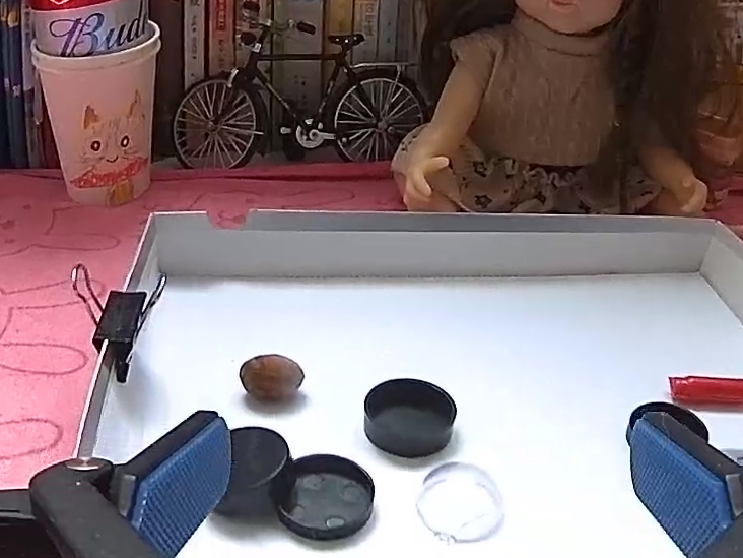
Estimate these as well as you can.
Q1. Suppose the doll got nudged directly toward the brown nut at [271, 379]. Would it move to the left or right in the image?
1. right
2. left
A1. 2

Q2. Does `assert z(the brown nut at [271, 379]) >= z(the doll)` pass, with z the distance along the camera's optical axis?
1. no
2. yes
A2. 1

Q3. If the photo were read like a map with north at the top, which of the binder clip or the doll would be further south?
1. the binder clip
2. the doll
A3. 1

Q4. If the photo were rotated 180 degrees, which side of the doll would the binder clip be on, left or right?
1. right
2. left
A4. 1

Q5. Does a band rising from the image's bottom edge touch the upturned black cap at [408, 415] before it touches the doll?
1. no
2. yes
A5. 2

Q6. Reading the image from its left edge, does the brown nut at [271, 379] come later than the upturned black cap at [408, 415]?
1. no
2. yes
A6. 1

